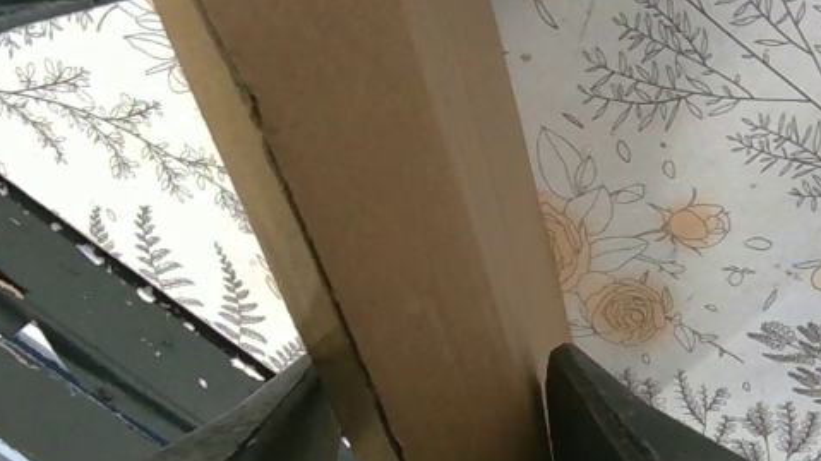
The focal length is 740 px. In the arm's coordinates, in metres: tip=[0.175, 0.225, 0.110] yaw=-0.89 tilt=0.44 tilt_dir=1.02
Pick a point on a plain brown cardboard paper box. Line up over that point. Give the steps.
Plain brown cardboard paper box: at (326, 17)
Spot straight below the gripper: (443, 358)
Offset right in the image ≈ -0.009 m
Offset up in the image ≈ 0.070 m
Image right, in the arm's axes = (cos(yaw), sin(yaw)) = (cos(-0.89), sin(-0.89)) = (0.629, -0.777)
Image up, in the arm's axes = (-sin(yaw), cos(yaw)) = (0.777, 0.629)
Move = offset right * image right + offset up * image up = -0.009 * (0.629, -0.777) + 0.070 * (0.777, 0.629) = (0.049, 0.051) m
Target = tip + move = (0.175, 0.225) + (0.049, 0.051) = (0.224, 0.276) m
Length of the move = sqrt(0.049^2 + 0.051^2) = 0.071 m
Lined up before moving (within 0.02 m)? 0.071 >= 0.02, so no
